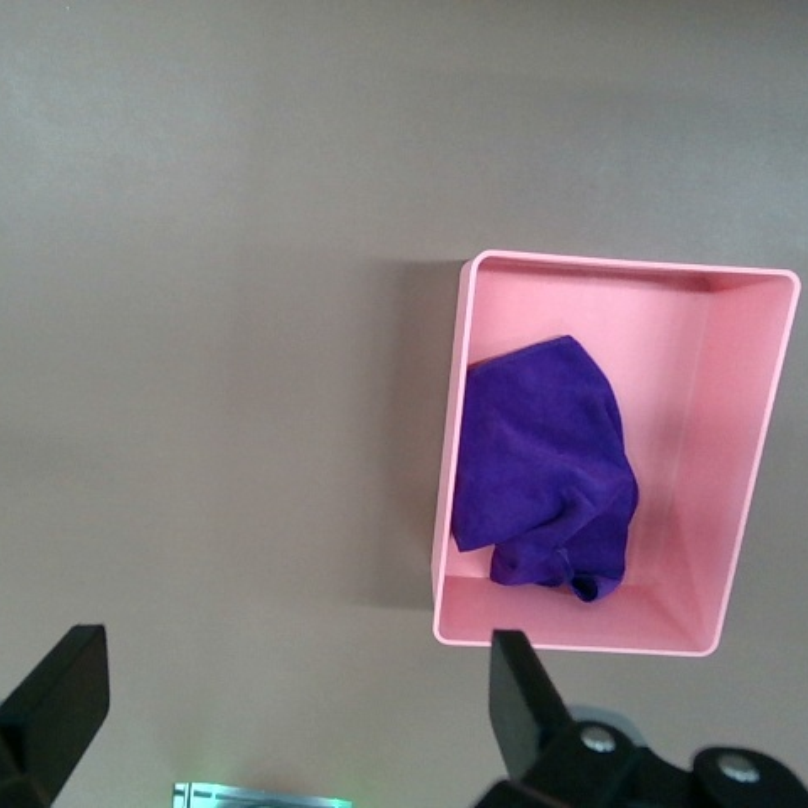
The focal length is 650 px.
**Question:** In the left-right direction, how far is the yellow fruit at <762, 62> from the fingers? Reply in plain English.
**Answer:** I don't see the yellow fruit anywhere in the frame.

